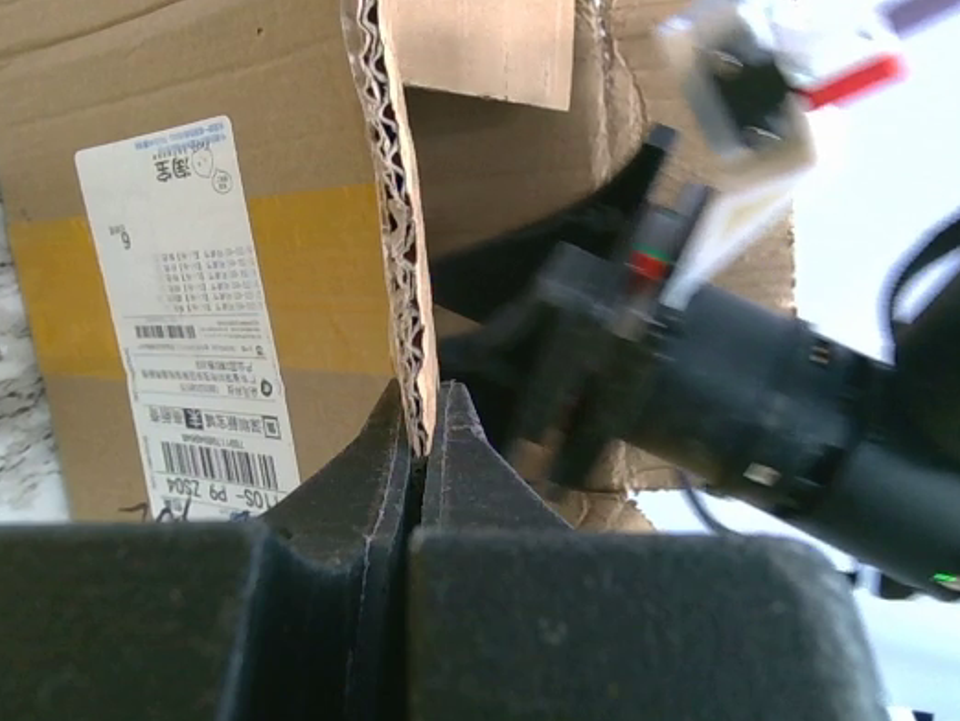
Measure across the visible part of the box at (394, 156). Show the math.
True span: about 22.4 cm
Edges: (7, 212), (604, 126)
Span in the image = sqrt((604 - 7)^2 + (212 - 126)^2) = 603 px
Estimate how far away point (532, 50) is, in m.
0.250
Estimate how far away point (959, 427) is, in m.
0.171
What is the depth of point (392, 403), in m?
0.128
